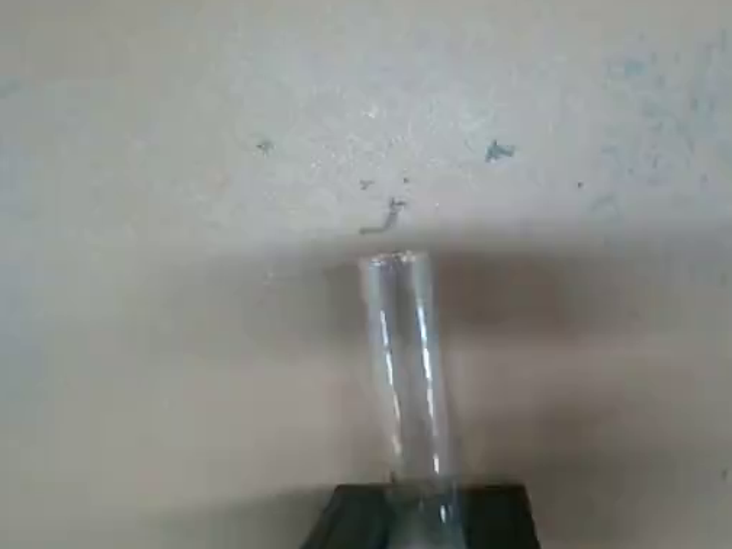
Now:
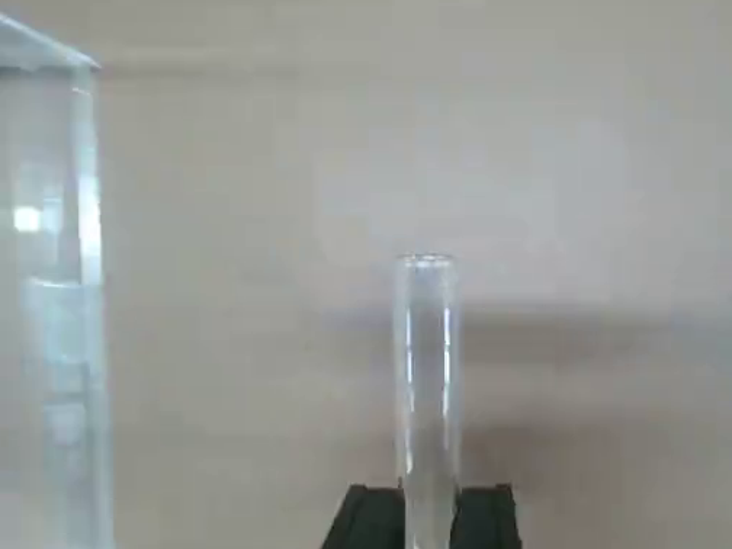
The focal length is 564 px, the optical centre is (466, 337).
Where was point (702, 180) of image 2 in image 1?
out of view
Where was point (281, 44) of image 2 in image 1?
out of view
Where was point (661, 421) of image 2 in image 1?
[482, 367]
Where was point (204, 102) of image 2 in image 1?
out of view
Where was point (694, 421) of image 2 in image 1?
[553, 357]
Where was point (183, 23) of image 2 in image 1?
out of view
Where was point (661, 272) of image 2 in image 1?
[422, 26]
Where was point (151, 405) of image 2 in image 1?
out of view
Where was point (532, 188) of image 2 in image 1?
out of view
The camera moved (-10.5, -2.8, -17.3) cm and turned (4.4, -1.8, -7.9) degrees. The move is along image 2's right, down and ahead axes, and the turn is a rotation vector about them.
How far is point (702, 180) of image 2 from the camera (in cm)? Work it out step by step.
Same point in image 1: out of view, so can't triangulate
Estimated depth ≈ 30.5 cm
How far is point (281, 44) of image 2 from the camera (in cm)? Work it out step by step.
Same point in image 1: out of view, so can't triangulate
Estimated depth ≈ 30.6 cm
